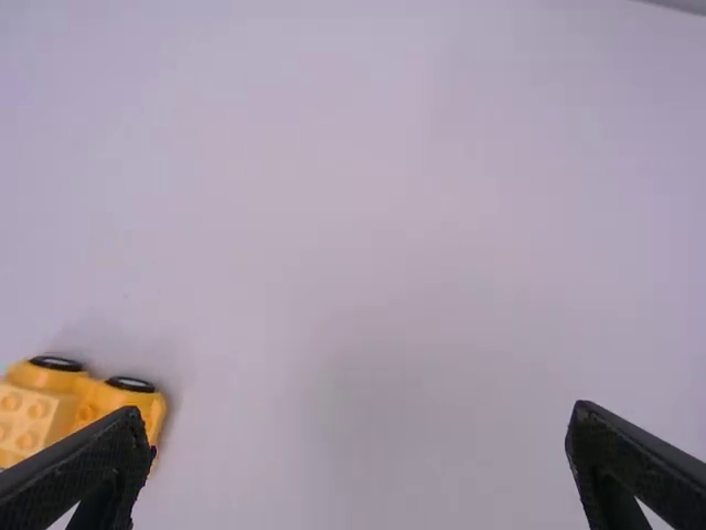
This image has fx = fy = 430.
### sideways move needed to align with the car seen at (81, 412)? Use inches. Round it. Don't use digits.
left by six inches

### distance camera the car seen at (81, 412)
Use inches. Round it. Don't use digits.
ten inches

